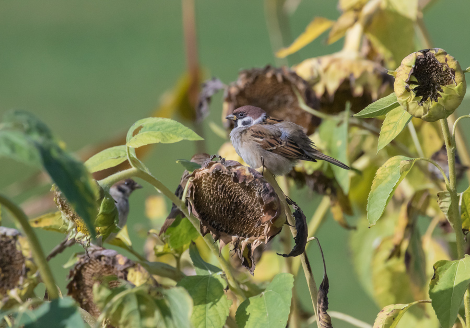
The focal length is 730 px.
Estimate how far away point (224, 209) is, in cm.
57.9
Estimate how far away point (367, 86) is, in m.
0.826
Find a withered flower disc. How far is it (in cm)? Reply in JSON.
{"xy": [272, 95], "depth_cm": 84.6}
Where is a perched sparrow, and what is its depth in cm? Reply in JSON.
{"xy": [272, 141], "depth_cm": 78.2}
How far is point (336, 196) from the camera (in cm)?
79.5
